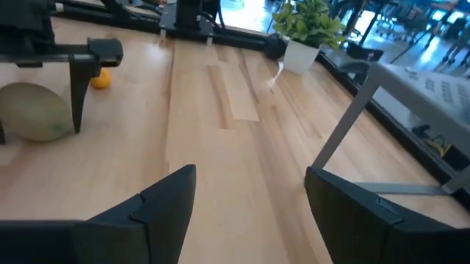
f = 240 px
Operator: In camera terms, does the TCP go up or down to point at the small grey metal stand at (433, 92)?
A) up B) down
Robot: A
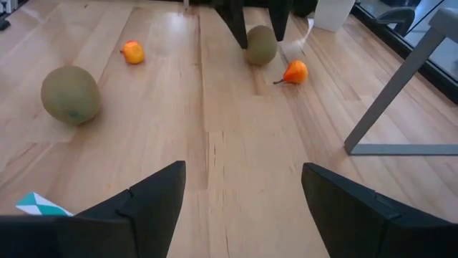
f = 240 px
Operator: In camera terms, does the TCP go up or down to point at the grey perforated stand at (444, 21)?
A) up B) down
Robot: A
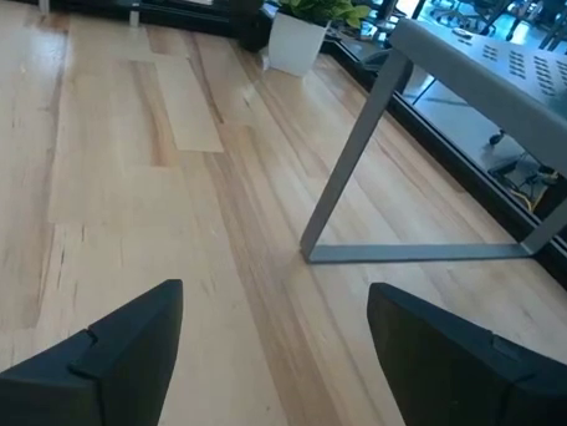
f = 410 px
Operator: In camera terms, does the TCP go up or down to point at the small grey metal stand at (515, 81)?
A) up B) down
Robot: A
